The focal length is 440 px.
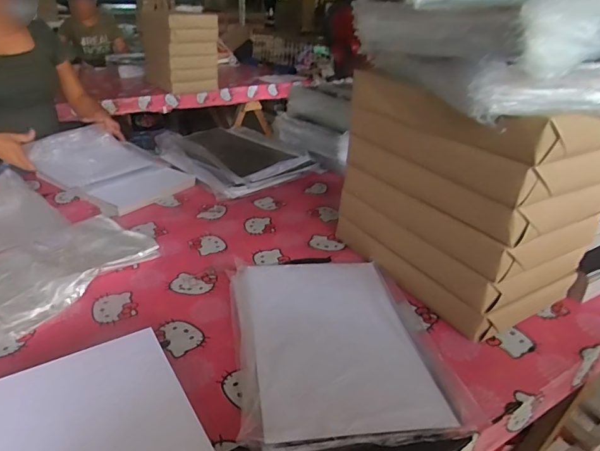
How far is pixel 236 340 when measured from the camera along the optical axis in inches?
27.75

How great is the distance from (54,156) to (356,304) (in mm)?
970

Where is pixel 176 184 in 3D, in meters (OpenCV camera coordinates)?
(-0.369, -0.123, 1.280)

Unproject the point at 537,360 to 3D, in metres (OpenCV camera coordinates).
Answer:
(0.388, 0.220, 0.729)

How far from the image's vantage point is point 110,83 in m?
2.46

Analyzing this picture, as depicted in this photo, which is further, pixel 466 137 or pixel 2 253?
pixel 2 253

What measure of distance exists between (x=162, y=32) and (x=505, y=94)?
2351 millimetres

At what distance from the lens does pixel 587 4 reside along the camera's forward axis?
0.52m

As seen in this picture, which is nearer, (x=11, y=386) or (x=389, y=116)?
(x=11, y=386)

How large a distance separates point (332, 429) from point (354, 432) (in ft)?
0.09

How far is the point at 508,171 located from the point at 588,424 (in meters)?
1.72

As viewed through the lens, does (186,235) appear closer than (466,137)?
No

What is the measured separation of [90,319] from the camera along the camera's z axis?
2.410 feet

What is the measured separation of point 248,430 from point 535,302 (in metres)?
0.62

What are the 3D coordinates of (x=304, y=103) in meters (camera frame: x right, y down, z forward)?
(0.014, -0.412, 1.476)

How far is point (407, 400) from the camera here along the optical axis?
61.7 cm

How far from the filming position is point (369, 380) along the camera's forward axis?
0.63 meters

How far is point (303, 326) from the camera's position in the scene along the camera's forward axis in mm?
727

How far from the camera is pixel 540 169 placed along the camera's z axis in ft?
1.98

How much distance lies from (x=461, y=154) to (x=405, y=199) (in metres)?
0.16

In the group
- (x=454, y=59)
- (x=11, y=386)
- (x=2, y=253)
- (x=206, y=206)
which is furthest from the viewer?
(x=206, y=206)

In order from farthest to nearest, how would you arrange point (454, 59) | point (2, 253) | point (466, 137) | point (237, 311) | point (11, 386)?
point (2, 253) → point (237, 311) → point (466, 137) → point (454, 59) → point (11, 386)

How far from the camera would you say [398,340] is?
71.7cm
